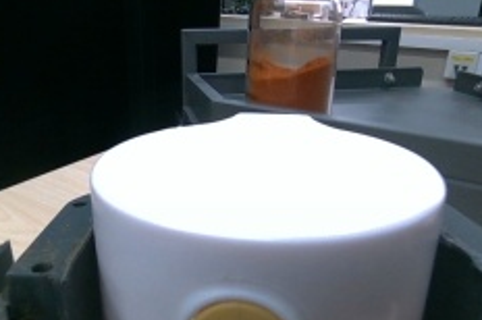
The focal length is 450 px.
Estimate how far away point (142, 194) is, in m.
0.07
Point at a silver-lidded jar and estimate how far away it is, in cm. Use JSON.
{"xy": [296, 15], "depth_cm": 26.3}
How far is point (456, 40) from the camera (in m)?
1.41
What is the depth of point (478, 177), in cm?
24.6
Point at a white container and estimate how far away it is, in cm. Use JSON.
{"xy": [269, 212], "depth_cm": 6.6}
